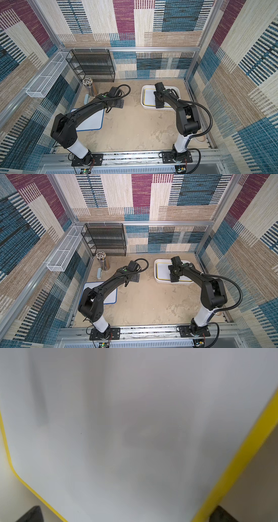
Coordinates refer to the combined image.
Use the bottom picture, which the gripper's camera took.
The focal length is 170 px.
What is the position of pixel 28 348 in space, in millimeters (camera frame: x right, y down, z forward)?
(-75, -55, 107)

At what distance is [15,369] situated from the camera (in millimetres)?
122

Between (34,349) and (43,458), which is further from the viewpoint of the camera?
(43,458)

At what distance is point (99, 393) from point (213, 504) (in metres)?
0.097

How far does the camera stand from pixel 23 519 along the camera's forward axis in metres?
0.080

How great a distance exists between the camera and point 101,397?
0.326 ft

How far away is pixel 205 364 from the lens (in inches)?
2.54

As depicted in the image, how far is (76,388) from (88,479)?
0.074 meters

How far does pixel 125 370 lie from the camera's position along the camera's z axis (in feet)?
0.273

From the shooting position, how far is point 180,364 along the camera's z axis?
69 millimetres

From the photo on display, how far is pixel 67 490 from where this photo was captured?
167 millimetres

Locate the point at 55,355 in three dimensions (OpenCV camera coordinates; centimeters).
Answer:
(-5.2, -4.6, 9.8)

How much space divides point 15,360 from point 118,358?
9.1 centimetres

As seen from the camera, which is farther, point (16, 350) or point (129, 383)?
point (16, 350)

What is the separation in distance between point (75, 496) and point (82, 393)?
104 mm

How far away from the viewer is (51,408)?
124mm

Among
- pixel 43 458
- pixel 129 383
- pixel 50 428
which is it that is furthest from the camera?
pixel 43 458

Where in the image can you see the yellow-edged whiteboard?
[123, 376]
